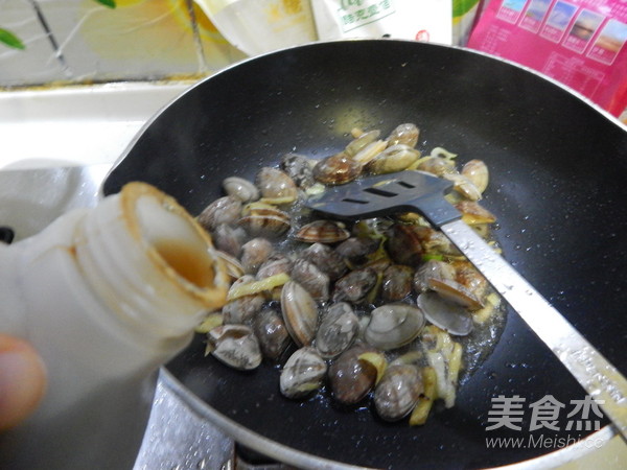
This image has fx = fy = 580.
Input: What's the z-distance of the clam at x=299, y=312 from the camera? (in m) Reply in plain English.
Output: The clam at x=299, y=312 has a depth from the camera of 0.277 m.
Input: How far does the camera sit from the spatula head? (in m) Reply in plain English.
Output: The spatula head lies at roughly 0.309 m from the camera.
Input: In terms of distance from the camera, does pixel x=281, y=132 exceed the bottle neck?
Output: Yes.
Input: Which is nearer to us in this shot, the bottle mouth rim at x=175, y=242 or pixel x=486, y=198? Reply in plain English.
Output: Between the bottle mouth rim at x=175, y=242 and pixel x=486, y=198, the lens is nearest to the bottle mouth rim at x=175, y=242.
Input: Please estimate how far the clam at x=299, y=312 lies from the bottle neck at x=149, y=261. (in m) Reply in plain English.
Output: Between the clam at x=299, y=312 and the bottle neck at x=149, y=261, the distance is 0.153 m.
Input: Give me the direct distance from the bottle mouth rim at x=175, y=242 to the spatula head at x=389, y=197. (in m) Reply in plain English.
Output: Measured in 3D, the distance from the bottle mouth rim at x=175, y=242 to the spatula head at x=389, y=197 is 0.183 m.
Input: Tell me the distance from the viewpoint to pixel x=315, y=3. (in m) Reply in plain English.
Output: From the lens, pixel x=315, y=3 is about 0.356 m away.
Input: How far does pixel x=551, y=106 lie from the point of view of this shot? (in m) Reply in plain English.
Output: Pixel x=551, y=106 has a depth from the camera of 0.325 m.
